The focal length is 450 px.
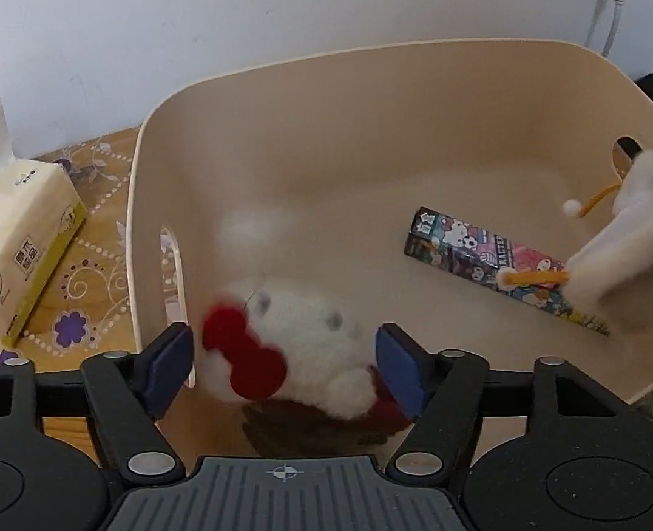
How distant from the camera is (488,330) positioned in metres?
0.270

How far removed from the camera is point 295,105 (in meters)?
0.238

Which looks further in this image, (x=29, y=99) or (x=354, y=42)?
(x=354, y=42)

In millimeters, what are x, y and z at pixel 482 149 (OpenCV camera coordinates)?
(113, -80, 305)

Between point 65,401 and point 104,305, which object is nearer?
point 65,401

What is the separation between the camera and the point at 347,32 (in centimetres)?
35.2

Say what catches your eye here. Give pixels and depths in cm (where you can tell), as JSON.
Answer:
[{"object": "red bow", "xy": [258, 372]}, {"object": "beige plastic bin", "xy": [409, 69], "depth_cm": 23.9}, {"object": "tissue pack", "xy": [2, 251], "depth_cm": 22.2}, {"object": "colourful cartoon-print box", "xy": [488, 263], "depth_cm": 26.7}]

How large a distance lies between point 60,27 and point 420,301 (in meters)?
0.318

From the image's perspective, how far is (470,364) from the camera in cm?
10.1

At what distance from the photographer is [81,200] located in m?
0.316

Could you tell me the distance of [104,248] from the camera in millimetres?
296

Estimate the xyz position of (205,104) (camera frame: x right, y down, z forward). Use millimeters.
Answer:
(-62, -82, 217)

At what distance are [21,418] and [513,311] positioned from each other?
0.899 ft

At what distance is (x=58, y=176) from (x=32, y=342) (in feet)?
0.377

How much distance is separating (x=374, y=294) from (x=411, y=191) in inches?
3.22

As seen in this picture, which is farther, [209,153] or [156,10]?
[156,10]

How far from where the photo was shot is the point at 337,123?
257 mm

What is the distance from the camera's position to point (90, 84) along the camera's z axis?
1.006ft
